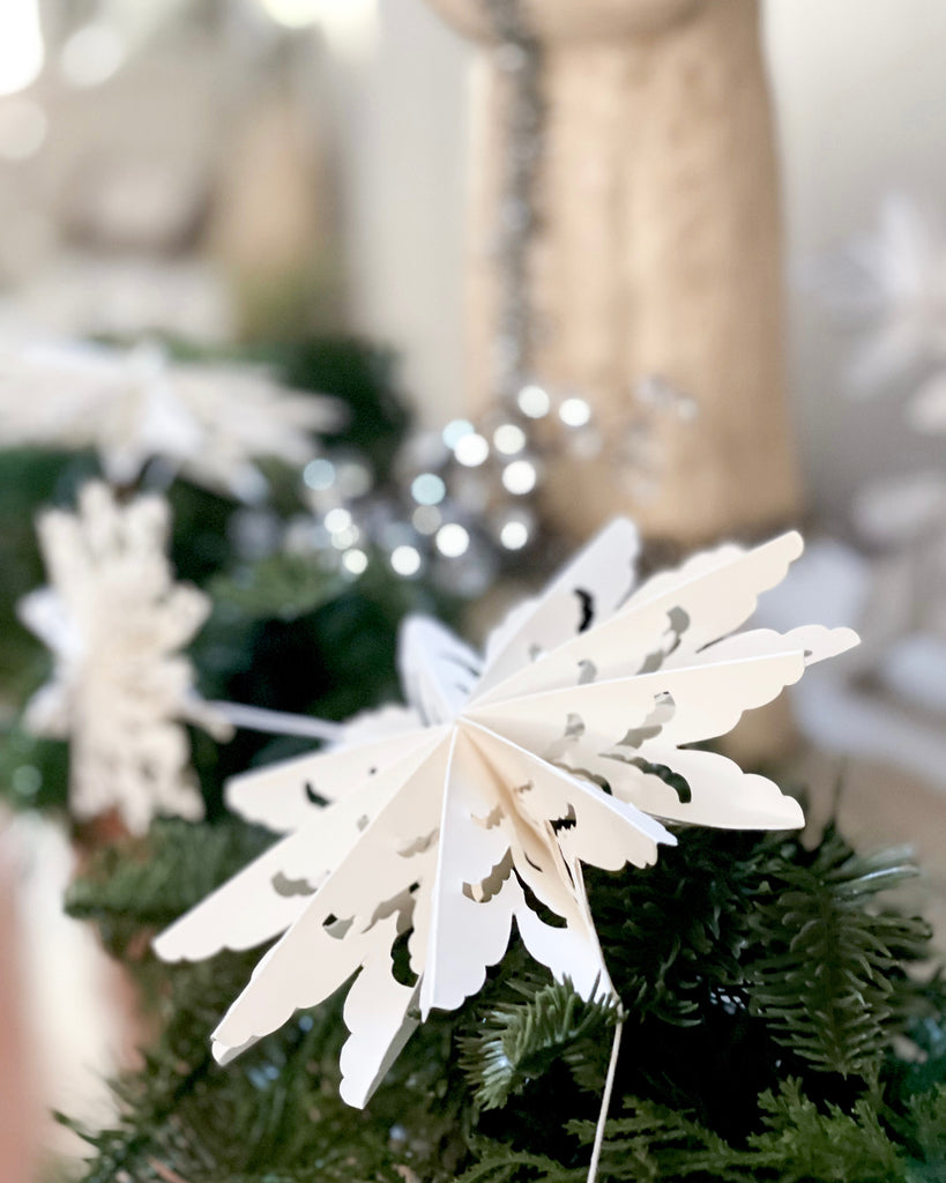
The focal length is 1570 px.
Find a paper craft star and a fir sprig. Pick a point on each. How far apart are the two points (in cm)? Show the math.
Paper craft star: at (500, 795), depth ≈ 26.3 cm
Fir sprig: at (832, 952), depth ≈ 25.3 cm
Gap in the image plane ≈ 5.8 cm
Depth gap = 26.3 − 25.3 = 1.0 cm
Total distance = √(gap in the image plane² + depth gap²) = √(5.8² + 1.0²) = 5.9 cm
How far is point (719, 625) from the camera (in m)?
0.267
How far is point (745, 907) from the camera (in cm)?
26.1
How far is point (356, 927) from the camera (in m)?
0.256
